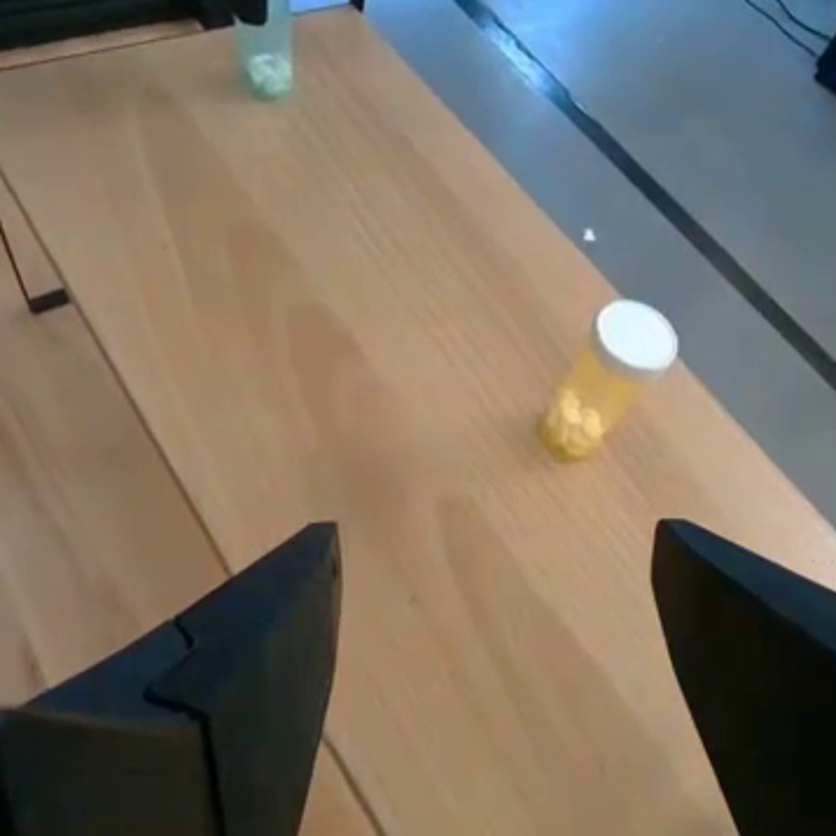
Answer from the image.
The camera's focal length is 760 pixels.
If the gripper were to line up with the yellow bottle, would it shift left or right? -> Pretty sure it's right.
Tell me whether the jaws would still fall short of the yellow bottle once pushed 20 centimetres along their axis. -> No.
